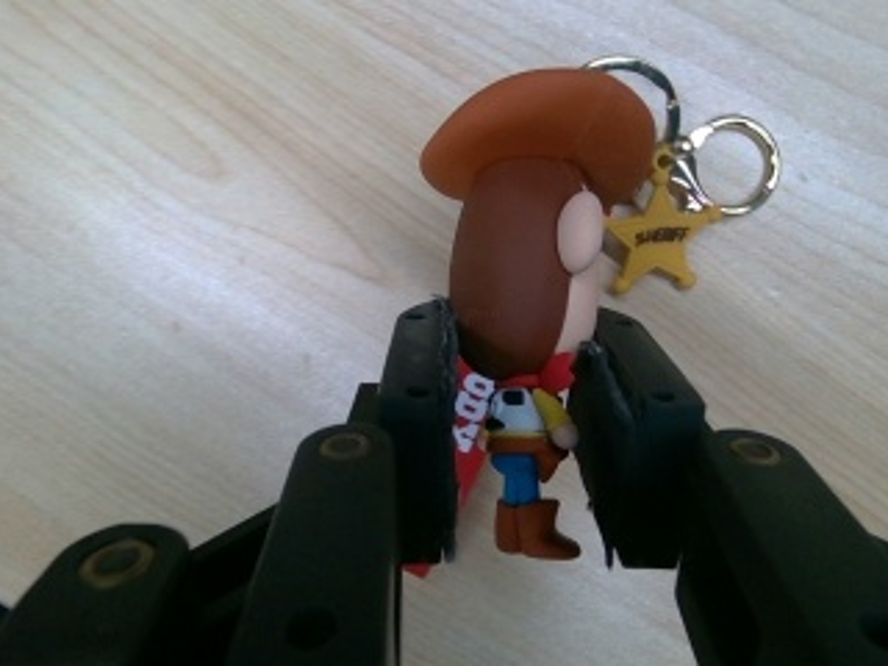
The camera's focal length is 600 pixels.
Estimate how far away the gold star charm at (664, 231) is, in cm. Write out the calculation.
Actual span ≈ 2.9 cm
Opposite edges: (621, 292), (693, 193)
Apparent span = sqrt((693 - 621)^2 + (292 - 193)^2) = 122 px
Distance = focal length * actual span / apparent span = 600 * 2.9 / 122 = 14.3 cm
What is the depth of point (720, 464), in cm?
7.2
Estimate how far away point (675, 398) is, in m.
0.079
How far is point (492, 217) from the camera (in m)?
0.098
